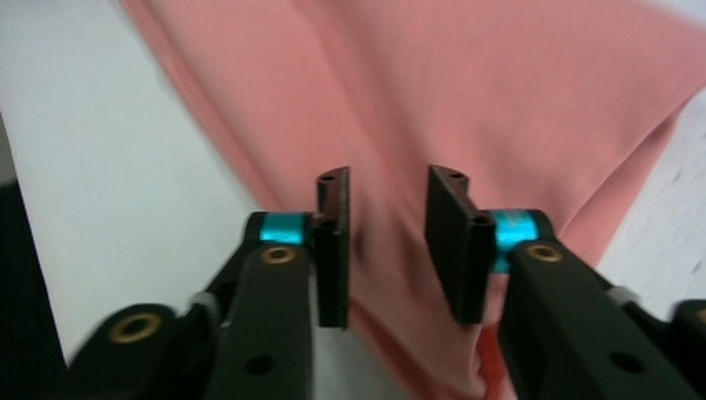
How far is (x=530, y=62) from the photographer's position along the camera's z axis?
0.488ft

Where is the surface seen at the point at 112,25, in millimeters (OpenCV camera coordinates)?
(-134, -97, 200)

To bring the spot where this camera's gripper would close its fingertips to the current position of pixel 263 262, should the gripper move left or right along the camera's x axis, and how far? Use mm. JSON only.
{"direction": "left", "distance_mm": 25}

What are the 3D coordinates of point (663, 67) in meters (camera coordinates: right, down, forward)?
(0.119, -0.050, 0.137)

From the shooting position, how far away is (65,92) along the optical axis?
17.3cm

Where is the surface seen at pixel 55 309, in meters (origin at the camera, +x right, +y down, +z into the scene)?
(-0.096, 0.036, 0.116)

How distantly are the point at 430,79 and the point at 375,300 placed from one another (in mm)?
96

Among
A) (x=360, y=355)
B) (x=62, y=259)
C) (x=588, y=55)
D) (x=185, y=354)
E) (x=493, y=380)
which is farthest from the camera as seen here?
(x=588, y=55)

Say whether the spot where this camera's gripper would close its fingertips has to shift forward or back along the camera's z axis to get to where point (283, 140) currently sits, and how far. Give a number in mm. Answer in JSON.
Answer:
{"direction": "forward", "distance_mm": 25}

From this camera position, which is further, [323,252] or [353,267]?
[353,267]

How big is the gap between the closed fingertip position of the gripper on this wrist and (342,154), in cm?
3.2

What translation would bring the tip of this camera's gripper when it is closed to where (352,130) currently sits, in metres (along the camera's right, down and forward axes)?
(-0.009, -0.033, 0.028)

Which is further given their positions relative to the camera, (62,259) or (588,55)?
(588,55)

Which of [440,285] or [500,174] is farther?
[500,174]

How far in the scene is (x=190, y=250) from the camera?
124mm

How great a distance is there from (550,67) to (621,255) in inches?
3.09

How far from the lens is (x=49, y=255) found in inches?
4.99

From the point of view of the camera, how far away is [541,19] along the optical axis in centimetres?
16.2

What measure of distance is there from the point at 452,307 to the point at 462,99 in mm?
88

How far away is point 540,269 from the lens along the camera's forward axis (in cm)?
6.5

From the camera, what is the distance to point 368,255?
101 mm

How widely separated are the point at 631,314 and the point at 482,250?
0.027 m

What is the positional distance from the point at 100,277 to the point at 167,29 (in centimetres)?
13.1

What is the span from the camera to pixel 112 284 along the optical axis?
0.392 feet

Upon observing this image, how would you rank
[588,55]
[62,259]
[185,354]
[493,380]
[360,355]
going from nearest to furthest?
[185,354], [493,380], [360,355], [62,259], [588,55]

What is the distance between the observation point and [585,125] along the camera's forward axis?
125 mm

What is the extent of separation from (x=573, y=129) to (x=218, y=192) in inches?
5.08
